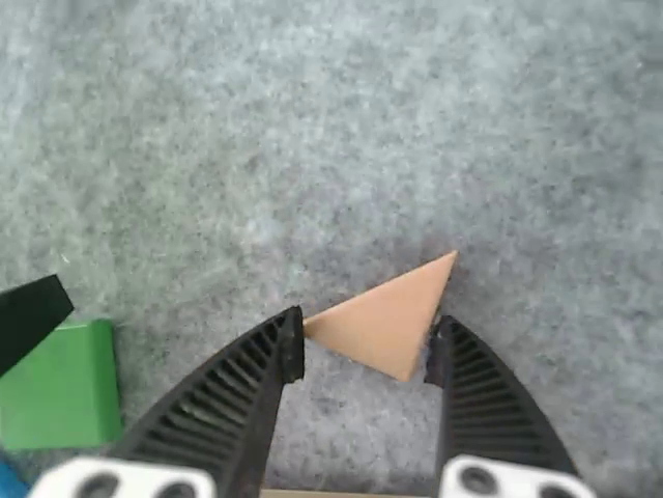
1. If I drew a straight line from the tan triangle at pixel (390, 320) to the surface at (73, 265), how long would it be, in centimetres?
About 10.2 centimetres, straight-line.
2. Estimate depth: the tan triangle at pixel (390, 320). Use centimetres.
Somewhere near 11.5 centimetres.
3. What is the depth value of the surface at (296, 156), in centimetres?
The camera is 13.3 centimetres from the surface at (296, 156).
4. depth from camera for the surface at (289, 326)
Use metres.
The camera is 0.112 metres from the surface at (289, 326).
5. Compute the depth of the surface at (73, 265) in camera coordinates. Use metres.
Depth: 0.149 metres.
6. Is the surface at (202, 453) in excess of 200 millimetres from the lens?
no
